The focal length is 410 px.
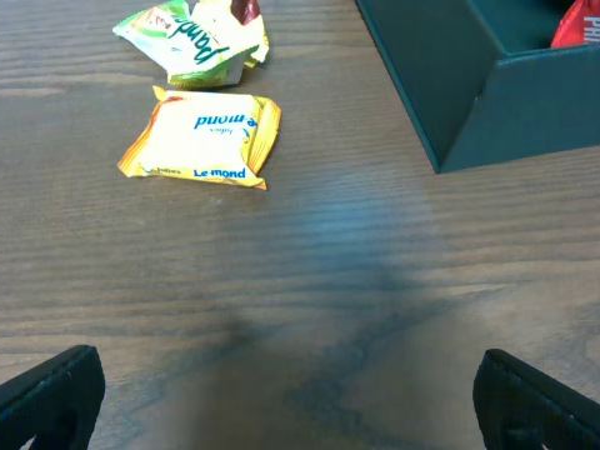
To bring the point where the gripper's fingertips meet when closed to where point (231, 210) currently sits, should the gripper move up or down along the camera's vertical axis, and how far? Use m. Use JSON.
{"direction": "up", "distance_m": 0.042}

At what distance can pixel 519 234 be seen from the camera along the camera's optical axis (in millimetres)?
213

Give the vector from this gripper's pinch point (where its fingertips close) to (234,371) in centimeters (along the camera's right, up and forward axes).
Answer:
(-2.5, -3.1, 8.3)

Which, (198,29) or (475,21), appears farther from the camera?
(198,29)

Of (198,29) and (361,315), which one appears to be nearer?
(361,315)

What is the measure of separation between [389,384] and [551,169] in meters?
0.156

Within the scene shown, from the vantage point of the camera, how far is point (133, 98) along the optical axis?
0.266 metres

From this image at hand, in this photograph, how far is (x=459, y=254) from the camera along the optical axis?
8.15 inches

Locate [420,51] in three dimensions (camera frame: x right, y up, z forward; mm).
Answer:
(67, 96, 227)

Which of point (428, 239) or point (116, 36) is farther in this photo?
point (116, 36)

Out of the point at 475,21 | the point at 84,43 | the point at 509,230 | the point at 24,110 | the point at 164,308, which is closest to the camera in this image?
the point at 475,21

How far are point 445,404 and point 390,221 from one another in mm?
90

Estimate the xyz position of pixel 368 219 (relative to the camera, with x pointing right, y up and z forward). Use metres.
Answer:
(0.036, 0.003, 0.218)

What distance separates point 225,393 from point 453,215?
5.70 inches

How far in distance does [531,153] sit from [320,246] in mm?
135

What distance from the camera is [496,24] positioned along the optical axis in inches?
11.71

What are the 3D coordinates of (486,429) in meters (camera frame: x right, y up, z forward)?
(0.042, -0.046, 0.091)

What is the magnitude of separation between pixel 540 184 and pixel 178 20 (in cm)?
23.6

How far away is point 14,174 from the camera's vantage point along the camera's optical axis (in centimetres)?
23.4

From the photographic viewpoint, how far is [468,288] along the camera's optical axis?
0.650ft

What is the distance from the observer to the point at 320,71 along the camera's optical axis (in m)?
0.277

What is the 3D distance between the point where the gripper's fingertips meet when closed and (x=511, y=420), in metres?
0.049

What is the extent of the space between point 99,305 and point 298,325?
0.097 m

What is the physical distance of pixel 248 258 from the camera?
0.206 m

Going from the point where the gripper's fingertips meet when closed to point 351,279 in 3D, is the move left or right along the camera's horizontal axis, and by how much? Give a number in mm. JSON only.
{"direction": "right", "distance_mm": 30}

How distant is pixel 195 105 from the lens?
225 millimetres

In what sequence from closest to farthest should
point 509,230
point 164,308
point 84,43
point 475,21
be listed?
point 475,21 → point 164,308 → point 509,230 → point 84,43
